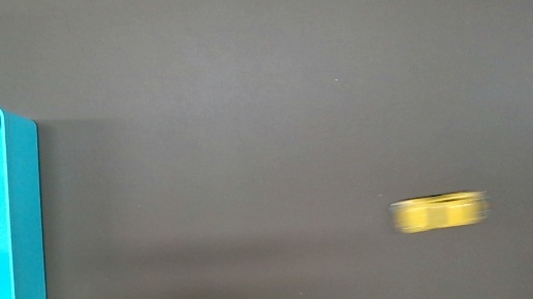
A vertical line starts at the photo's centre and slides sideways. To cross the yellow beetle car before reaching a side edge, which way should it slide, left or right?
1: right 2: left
1
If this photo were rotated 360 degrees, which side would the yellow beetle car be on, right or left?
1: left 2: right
2
